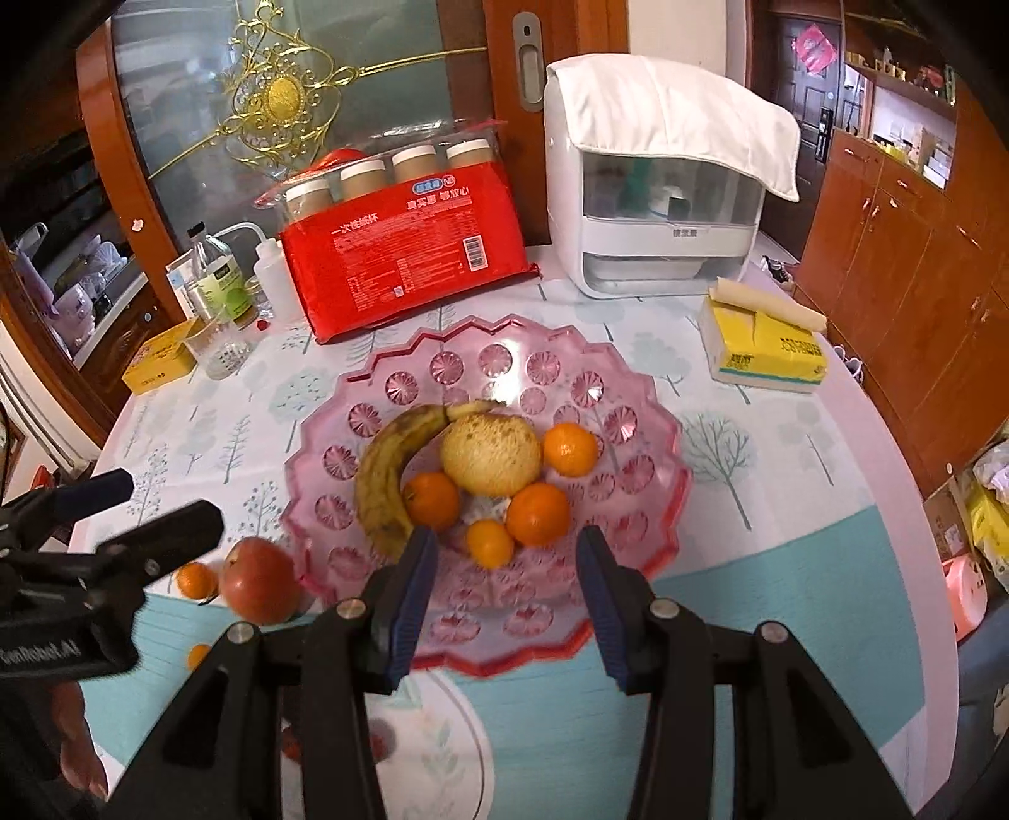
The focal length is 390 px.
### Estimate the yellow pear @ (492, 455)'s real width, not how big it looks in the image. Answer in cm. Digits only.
7.2

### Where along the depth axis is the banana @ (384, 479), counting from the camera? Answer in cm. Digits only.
25.9

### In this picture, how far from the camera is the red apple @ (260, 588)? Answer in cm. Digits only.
21.5

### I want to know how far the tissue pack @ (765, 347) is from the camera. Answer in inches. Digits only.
12.2

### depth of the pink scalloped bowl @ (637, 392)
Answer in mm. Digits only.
275

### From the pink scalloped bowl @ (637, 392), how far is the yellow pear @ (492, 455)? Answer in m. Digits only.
0.118

